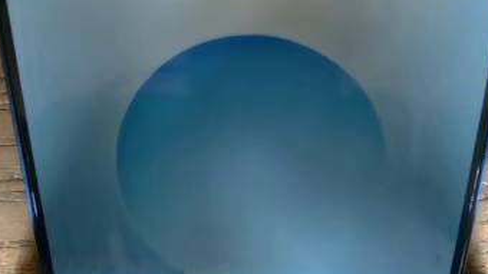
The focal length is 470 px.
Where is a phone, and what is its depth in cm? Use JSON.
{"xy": [254, 39], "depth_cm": 7.4}
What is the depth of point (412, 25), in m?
0.074
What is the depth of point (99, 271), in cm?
8.9
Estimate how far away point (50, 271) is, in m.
0.090
